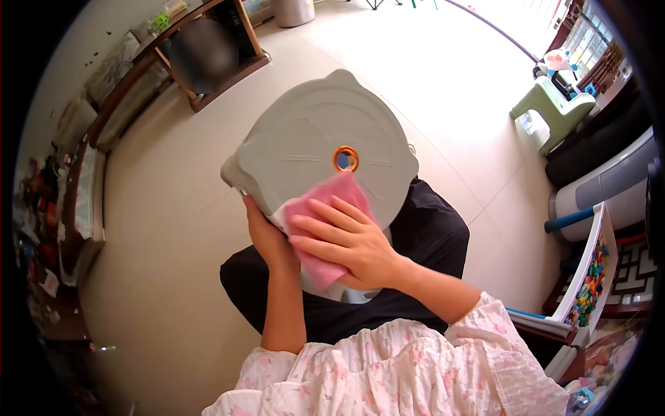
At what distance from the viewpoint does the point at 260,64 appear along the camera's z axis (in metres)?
1.124

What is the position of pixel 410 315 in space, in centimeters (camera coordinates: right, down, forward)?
(15.4, 22.2, 40.0)

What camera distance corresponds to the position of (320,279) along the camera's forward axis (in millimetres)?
237

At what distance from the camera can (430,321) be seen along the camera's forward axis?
0.407 metres

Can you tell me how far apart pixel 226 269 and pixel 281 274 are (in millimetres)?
220

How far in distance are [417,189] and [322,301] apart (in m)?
0.468

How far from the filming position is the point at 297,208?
250 mm

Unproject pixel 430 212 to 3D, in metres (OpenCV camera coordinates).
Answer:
(0.269, 0.004, 0.584)

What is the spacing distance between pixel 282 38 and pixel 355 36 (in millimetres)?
600

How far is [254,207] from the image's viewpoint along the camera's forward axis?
0.280m

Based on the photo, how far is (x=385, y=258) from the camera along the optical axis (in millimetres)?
262

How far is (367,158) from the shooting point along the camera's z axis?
296mm

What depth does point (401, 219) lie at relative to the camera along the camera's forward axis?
68.3cm

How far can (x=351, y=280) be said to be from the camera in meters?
0.255

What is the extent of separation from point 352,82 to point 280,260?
10.58 inches

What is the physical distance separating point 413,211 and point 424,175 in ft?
0.893

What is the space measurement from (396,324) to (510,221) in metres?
0.962

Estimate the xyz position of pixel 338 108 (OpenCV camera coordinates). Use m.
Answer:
(0.000, -0.140, 0.266)
